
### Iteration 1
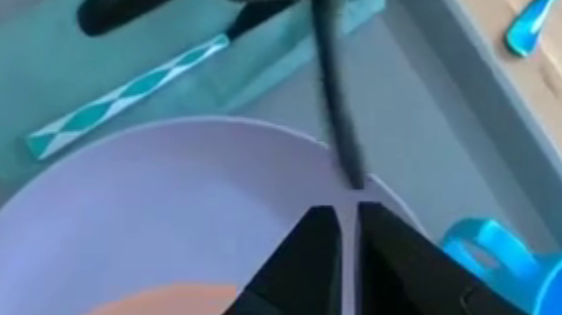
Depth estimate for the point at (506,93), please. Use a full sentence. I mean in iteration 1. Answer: From the look of it, the point at (506,93) is 37.1 cm from the camera.

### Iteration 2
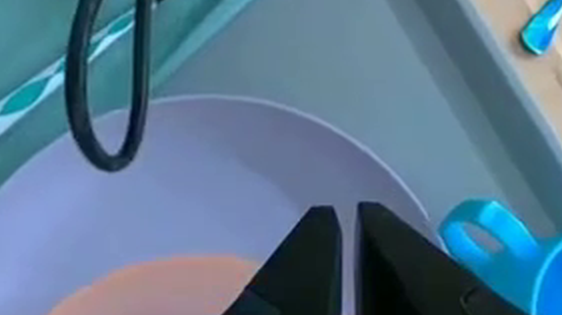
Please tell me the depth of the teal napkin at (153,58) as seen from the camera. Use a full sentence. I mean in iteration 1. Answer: In camera coordinates, the teal napkin at (153,58) has a depth of 35.8 cm.

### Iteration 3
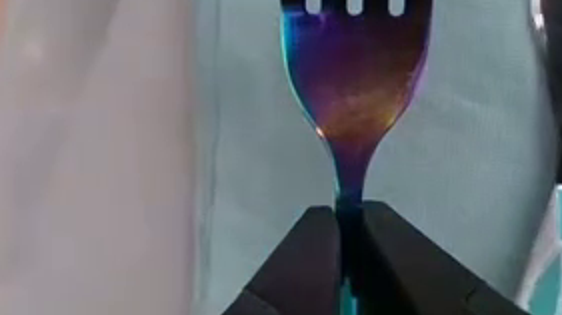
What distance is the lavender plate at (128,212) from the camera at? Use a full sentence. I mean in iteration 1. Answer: The distance between the camera and the lavender plate at (128,212) comes out to 33.5 cm.
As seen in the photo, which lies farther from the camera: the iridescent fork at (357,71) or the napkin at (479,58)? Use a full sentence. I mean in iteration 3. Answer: In terms of distance to the camera, between the iridescent fork at (357,71) and the napkin at (479,58) the larger belongs to the napkin.
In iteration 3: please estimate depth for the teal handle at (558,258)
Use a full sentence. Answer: The z-distance from the camera to the teal handle at (558,258) is 12.5 cm.
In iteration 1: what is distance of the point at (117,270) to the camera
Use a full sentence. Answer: The distance between the lens and the point at (117,270) is 32.9 cm.
